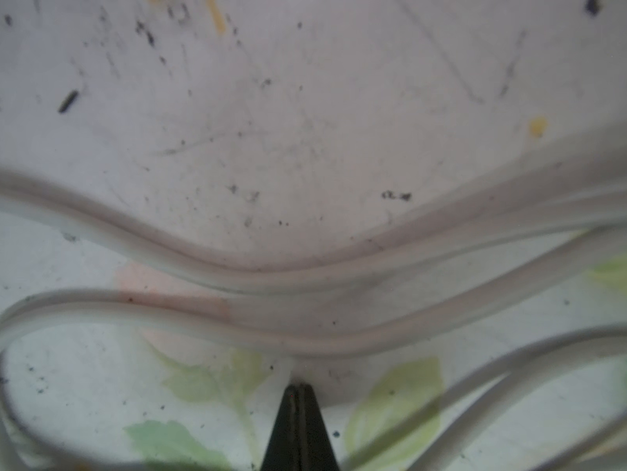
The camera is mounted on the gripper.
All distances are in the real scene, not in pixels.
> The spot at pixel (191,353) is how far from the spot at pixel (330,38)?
10.0 centimetres
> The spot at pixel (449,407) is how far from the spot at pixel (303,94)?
10.8 centimetres
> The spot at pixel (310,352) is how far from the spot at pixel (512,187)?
7.6 centimetres
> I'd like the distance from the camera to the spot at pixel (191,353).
8.9 centimetres
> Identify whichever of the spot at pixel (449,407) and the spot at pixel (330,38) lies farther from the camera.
the spot at pixel (449,407)
